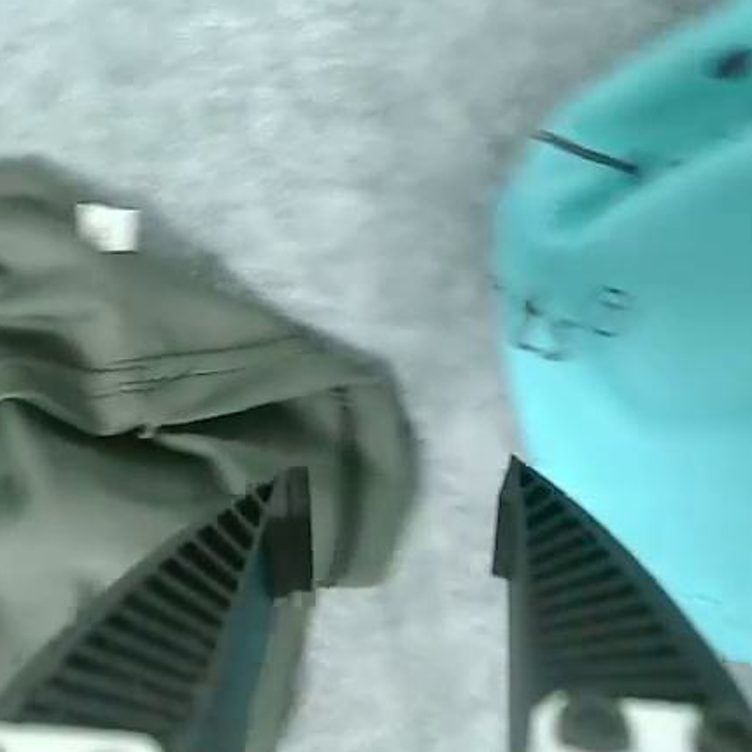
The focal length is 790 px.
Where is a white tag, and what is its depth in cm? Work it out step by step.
Pixel: (106, 227)
Opposite edges: (78, 227), (137, 227)
Span in pixels = 137 - 78 = 59 px
Actual span ~ 1.7 cm
Distance = focal length * actual span / span in pixels = 790 * 1.7 / 59 = 22.8 cm
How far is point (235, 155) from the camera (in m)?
0.229
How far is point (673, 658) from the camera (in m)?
0.086
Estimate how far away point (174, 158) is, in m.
0.233
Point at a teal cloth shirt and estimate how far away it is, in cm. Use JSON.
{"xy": [705, 235], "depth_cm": 17.1}
